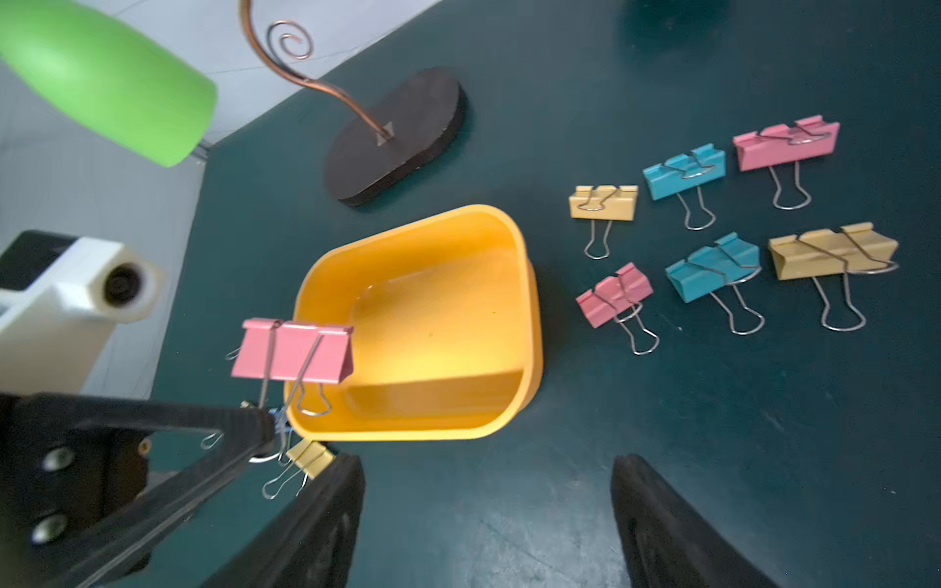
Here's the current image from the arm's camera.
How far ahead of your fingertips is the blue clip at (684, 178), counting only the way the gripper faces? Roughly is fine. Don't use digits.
Nineteen centimetres

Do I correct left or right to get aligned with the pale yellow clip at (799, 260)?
Right

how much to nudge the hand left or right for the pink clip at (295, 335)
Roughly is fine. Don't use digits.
Left: nine centimetres

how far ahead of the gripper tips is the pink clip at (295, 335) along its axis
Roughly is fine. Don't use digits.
Seven centimetres

